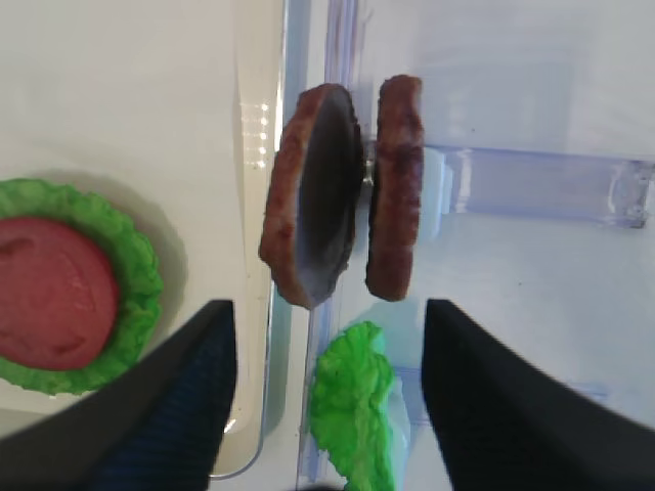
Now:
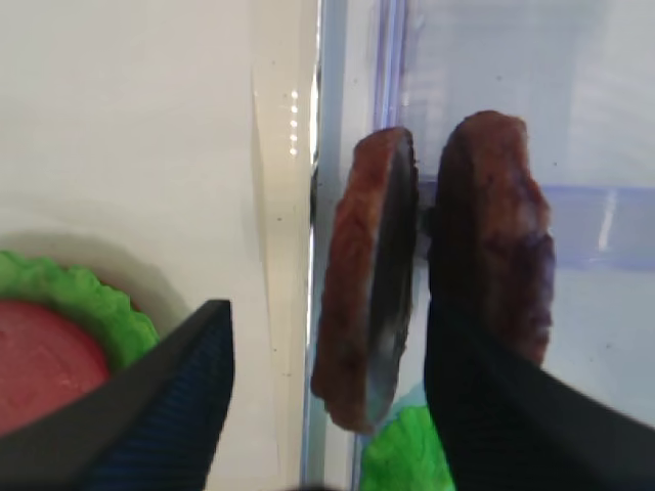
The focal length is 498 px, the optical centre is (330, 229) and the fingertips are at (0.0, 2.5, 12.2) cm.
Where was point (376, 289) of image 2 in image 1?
[306, 186]
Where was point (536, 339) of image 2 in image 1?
[410, 217]
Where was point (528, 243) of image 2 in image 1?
[404, 150]
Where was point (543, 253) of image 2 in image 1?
[414, 157]
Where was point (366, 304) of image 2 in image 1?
[296, 190]
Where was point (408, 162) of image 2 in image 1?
[349, 117]
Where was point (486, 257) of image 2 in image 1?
[379, 162]
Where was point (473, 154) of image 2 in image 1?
[383, 102]
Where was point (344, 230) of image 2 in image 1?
[285, 145]
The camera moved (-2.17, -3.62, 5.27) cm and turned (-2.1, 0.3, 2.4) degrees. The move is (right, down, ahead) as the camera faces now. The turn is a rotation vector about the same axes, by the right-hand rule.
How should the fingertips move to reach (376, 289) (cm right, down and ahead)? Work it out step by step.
Match in image 1: (306, 186)
Lens distortion: small
With the camera's turn undone = (306, 186) rotated by (2.1, -0.3, -2.4) degrees = (301, 169)
Disparity in y = 169 - 289 = -120 px
Pixels from centre = 169 - 229 = -60 px
Depth = (focal length × move down - pixels from centre × move ahead) / disparity = (498 × (-3.62) - (-60) × 5.27) / (-120) = (-1802.76 - (-316.2)) / (-120) = -1486.56 / (-120) = 12.4 cm
Right of the camera = (x - centre x) × depth / focal length = (376 - 330) × 12.4 / 498 = 1.1 cm
Down from the camera = (y - centre y) × depth / focal length = (289 - 229) × 12.4 / 498 = 1.5 cm
Offset = (right, down, depth) - fingertips = (1.1, 1.5, 12.4) - (0.0, 2.5, 12.2) = (1.1, -1.0, 0.2) cm
Between the fingers? yes
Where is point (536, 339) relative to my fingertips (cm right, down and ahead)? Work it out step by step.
Match in image 1: (410, 217)
Lens distortion: small
With the camera's turn undone = (410, 217) rotated by (2.1, -0.3, -2.4) degrees = (407, 195)
Disparity in y = 195 - 339 = -144 px
Pixels from centre = 195 - 229 = -34 px
Depth = (focal length × move down - pixels from centre × move ahead) / disparity = (498 × (-3.62) - (-34) × 5.27) / (-144) = (-1802.76 - (-179.18)) / (-144) = -1623.58 / (-144) = 11.3 cm
Right of the camera = (x - centre x) × depth / focal length = (536 - 330) × 11.3 / 498 = 4.7 cm
Down from the camera = (y - centre y) × depth / focal length = (339 - 229) × 11.3 / 498 = 2.5 cm
Offset = (right, down, depth) - fingertips = (4.7, 2.5, 11.3) - (0.0, 2.5, 12.2) = (4.7, 0.0, -0.9) cm
Between the fingers? maybe
